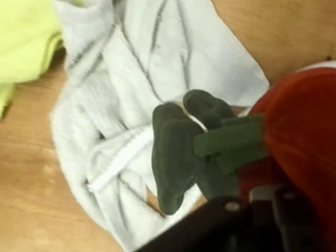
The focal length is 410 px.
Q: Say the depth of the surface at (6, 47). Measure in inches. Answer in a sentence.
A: Along the camera's viewing axis, the surface at (6, 47) is 16.2 inches out.
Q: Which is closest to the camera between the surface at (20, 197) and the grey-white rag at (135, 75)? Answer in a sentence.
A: Between the surface at (20, 197) and the grey-white rag at (135, 75), the one more in the foreground is the grey-white rag at (135, 75).
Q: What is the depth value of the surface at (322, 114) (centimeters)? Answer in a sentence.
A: From where the picture was taken, the surface at (322, 114) is about 14.0 centimeters away.
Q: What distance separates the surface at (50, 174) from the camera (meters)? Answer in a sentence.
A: Measured from the camera, the surface at (50, 174) is 0.461 meters away.
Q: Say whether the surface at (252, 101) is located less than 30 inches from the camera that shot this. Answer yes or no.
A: Yes.
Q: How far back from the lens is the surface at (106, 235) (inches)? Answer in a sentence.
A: The range from the camera to the surface at (106, 235) is 18.5 inches.
